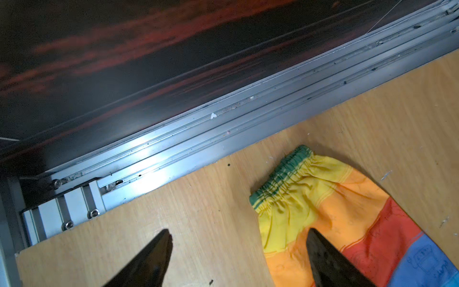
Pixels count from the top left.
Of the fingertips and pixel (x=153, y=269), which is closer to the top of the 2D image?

the fingertips

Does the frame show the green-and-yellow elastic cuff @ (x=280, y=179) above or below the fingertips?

above

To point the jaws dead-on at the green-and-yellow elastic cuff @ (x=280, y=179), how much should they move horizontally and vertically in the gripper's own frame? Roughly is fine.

right: 0.06 m; down: 0.03 m

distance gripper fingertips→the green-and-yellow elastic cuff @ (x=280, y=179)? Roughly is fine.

0.11 m

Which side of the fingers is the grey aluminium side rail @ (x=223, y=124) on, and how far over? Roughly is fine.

left: 0.01 m

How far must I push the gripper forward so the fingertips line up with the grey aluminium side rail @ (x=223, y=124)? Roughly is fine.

0.14 m

